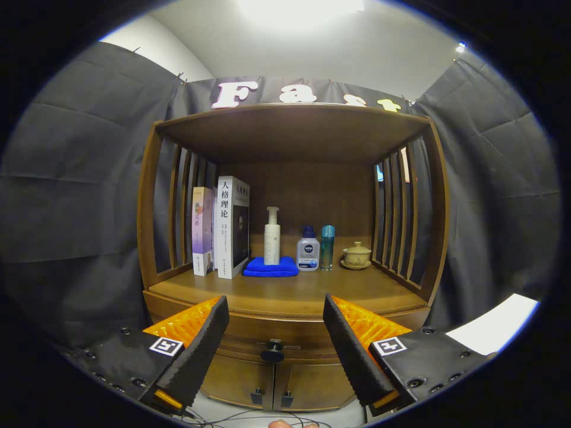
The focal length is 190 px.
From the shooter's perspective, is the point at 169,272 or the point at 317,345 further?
the point at 169,272

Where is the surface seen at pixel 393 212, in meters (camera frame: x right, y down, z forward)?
(0.280, -0.007, 0.451)

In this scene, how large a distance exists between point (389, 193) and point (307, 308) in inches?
16.15

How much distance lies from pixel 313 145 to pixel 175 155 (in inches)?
13.71

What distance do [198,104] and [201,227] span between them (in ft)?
3.894

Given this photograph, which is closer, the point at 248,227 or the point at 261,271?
the point at 261,271

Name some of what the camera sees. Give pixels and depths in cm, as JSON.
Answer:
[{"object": "lidded cup", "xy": [357, 255], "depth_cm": 50.4}, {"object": "wooden cabinet", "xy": [292, 142], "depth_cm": 45.6}, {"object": "countertop", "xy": [305, 294], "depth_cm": 35.3}, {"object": "drawer knob", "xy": [272, 352], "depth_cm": 22.9}, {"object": "folded cloth", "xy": [270, 267], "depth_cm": 46.4}, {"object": "pump bottle", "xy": [272, 236], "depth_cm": 52.6}]

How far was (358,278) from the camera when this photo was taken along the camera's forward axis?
0.437 metres

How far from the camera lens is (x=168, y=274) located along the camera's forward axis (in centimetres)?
36.9

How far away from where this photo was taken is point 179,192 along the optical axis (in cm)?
45.4

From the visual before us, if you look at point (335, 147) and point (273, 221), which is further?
point (273, 221)

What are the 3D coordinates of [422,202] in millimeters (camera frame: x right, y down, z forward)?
(822, -90, 958)

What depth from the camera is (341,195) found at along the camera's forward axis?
0.626 metres

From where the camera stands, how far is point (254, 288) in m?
0.377

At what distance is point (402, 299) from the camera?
0.940ft

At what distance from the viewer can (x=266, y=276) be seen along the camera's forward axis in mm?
452

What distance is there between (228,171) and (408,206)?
1.892 ft

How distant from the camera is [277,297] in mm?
335
